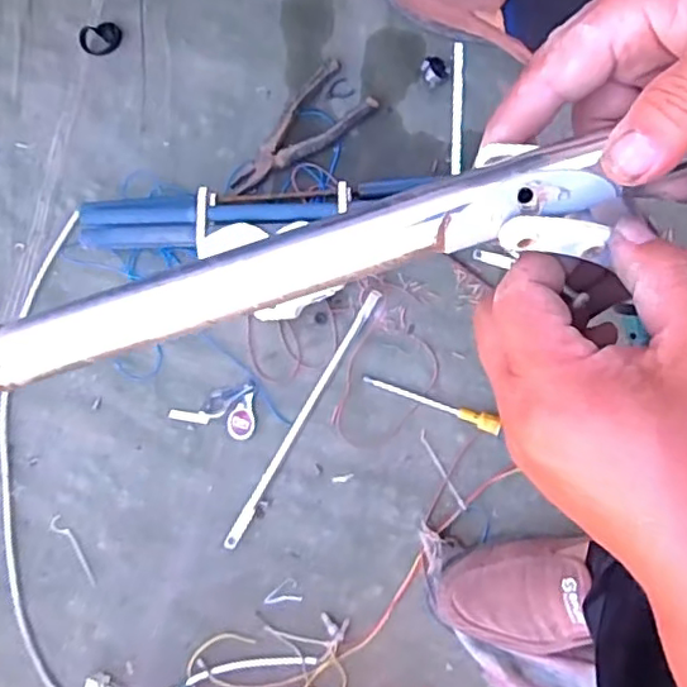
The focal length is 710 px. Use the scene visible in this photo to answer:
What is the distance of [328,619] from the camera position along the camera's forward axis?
28.17 inches

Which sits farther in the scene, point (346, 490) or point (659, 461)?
point (346, 490)

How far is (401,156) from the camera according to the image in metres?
0.683

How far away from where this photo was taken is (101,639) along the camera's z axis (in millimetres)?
729

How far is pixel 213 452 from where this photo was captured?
0.723 metres

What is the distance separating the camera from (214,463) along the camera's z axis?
0.723m

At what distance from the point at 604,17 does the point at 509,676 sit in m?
0.619

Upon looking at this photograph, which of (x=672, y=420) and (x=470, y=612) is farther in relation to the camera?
(x=470, y=612)

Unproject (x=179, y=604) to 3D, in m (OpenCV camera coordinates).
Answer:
(-0.154, 0.245, 0.724)

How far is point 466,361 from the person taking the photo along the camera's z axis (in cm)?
69.5

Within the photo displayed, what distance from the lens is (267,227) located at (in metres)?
0.664

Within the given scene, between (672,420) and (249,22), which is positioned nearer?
(672,420)

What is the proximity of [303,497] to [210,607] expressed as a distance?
0.136 meters

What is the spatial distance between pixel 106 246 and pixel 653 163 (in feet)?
1.936

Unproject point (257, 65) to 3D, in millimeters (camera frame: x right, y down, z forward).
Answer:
(-86, -285, 700)

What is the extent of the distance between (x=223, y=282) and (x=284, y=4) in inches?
21.55

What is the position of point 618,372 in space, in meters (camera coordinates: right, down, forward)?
(0.085, 0.008, 0.215)

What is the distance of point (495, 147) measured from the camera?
248mm

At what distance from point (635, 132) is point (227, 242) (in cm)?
49.8

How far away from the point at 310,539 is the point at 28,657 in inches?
11.37

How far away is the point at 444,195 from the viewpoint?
241mm
